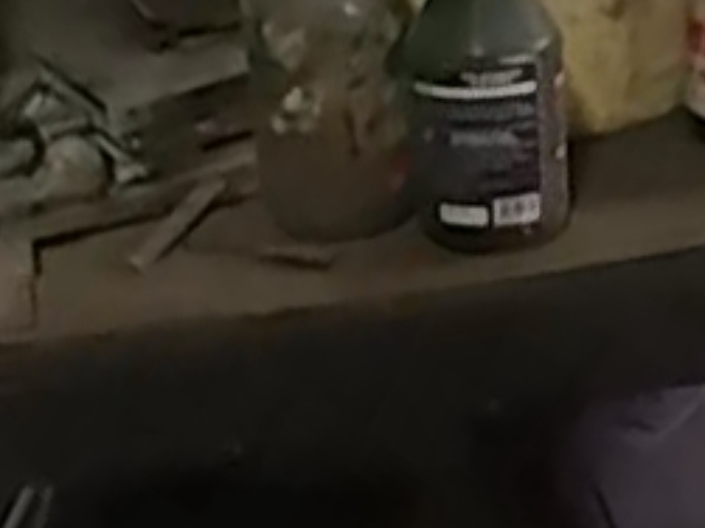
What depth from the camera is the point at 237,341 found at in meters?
0.653

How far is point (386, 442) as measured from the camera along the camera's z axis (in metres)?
0.753

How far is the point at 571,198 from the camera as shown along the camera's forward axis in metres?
0.686

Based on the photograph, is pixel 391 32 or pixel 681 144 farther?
pixel 681 144

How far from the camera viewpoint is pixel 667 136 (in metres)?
0.746

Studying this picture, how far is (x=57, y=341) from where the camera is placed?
2.057 feet

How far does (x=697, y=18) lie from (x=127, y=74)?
25.2 centimetres

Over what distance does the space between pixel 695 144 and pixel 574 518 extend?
461mm

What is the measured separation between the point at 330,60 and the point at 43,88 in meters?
0.175

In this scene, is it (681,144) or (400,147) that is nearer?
(400,147)

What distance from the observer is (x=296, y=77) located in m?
0.659

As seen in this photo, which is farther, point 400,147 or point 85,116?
point 85,116

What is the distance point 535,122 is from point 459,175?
3.7cm

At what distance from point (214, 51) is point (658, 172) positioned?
0.195 m

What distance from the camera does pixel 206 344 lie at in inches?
25.74

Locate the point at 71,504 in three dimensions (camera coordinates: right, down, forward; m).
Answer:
(-0.173, 0.148, 1.033)

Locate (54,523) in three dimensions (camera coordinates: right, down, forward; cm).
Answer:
(-18.4, 16.1, 103.8)

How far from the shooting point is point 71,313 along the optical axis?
0.657 m

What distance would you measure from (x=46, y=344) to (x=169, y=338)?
0.160 ft

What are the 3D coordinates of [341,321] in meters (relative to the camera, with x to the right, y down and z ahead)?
(-0.005, 0.024, 0.686)

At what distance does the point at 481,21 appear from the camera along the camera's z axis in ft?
2.174
